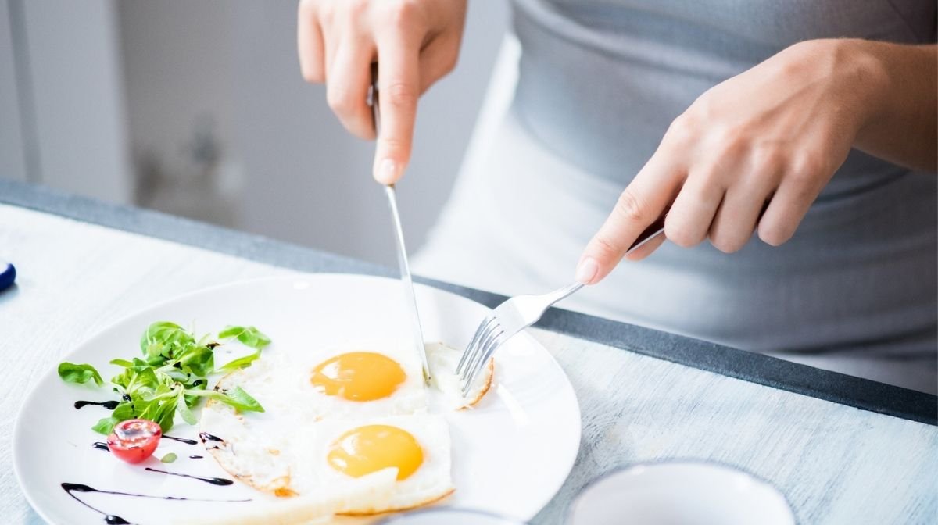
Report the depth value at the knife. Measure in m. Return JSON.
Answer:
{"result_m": 0.644}
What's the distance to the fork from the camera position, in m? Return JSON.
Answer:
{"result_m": 0.610}
